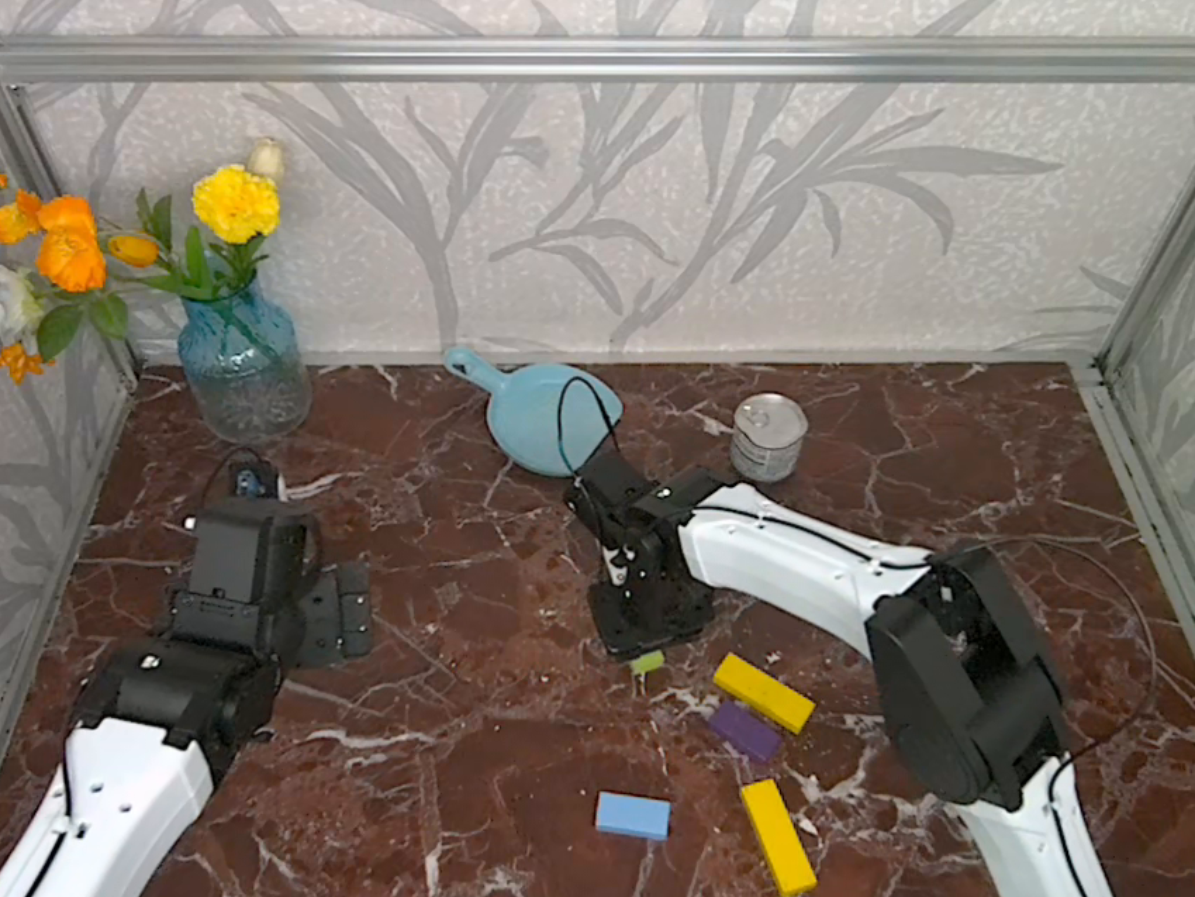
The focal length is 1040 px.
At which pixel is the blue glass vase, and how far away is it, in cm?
(245, 364), 107.3 cm
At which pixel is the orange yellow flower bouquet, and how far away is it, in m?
(82, 275), 0.809 m
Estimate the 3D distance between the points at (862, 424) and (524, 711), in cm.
51.6
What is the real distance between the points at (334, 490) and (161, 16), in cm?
48.6
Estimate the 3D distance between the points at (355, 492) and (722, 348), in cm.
47.4
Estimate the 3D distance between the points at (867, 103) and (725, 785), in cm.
66.7
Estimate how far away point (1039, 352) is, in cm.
127.5
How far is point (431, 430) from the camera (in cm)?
117.2
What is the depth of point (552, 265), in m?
1.175
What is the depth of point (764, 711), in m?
0.941
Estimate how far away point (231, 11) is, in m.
0.947
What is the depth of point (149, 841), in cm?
49.8
